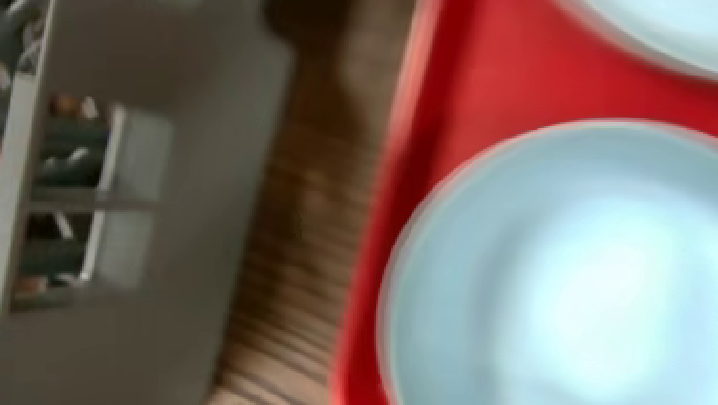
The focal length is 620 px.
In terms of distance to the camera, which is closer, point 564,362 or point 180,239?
point 564,362

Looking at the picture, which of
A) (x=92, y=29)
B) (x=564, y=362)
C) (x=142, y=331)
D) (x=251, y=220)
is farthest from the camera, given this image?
(x=251, y=220)

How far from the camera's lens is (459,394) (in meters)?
0.20

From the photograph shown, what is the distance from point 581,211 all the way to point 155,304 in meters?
0.15

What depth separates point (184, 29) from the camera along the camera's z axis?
0.19 m

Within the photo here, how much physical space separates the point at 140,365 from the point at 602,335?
0.511ft

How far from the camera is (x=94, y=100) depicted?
0.568ft

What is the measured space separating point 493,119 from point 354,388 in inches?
4.12

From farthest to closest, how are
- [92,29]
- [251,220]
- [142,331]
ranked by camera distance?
[251,220], [142,331], [92,29]

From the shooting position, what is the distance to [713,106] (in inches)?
7.09

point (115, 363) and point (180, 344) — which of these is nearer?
point (115, 363)

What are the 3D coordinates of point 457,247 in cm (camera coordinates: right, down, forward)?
(3.3, 1.5, 20.2)

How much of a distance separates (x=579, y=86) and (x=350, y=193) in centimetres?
8.9

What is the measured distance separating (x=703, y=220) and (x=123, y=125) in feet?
0.58

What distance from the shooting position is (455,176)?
0.21 m

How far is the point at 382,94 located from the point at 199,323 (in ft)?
0.36

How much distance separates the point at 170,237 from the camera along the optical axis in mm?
213

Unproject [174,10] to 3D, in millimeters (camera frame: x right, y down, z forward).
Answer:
(-53, -56, 187)

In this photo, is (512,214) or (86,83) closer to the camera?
(86,83)

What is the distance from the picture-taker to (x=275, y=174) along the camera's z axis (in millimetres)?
245

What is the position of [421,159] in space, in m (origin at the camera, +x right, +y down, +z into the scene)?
(0.022, -0.015, 0.213)

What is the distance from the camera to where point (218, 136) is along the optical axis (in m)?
0.22

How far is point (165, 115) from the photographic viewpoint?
0.644 ft
